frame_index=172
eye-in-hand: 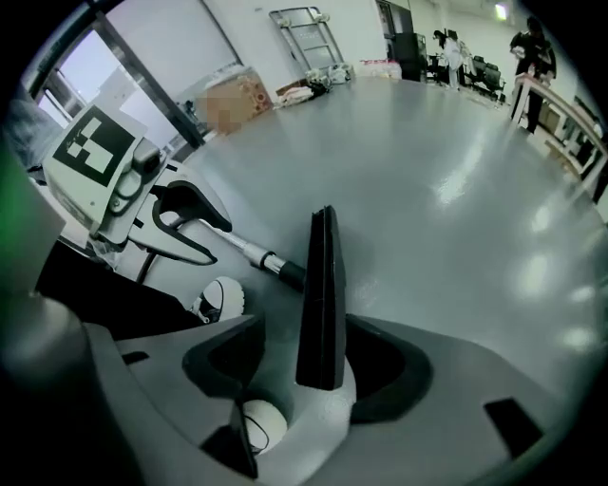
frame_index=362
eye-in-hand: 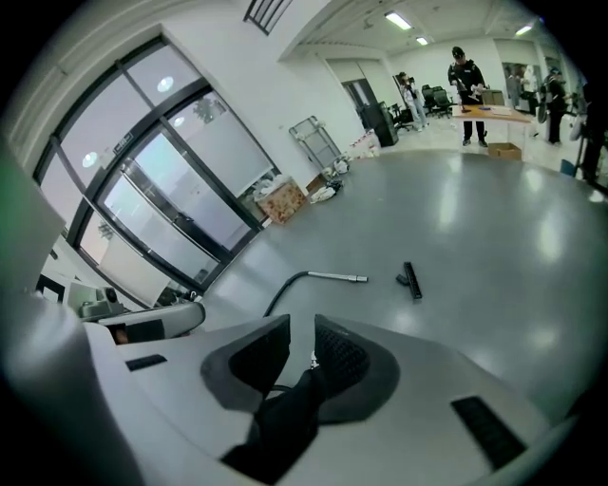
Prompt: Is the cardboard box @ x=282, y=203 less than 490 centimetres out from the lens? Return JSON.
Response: {"answer": true}

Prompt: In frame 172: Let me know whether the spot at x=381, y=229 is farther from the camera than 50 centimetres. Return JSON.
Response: {"answer": false}

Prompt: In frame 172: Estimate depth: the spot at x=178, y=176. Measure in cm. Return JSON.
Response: {"answer_cm": 12.9}

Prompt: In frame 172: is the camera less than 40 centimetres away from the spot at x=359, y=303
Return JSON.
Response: {"answer": true}

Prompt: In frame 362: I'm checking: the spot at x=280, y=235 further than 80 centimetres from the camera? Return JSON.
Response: {"answer": true}

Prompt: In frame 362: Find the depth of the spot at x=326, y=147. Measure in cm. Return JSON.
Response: {"answer_cm": 233.0}

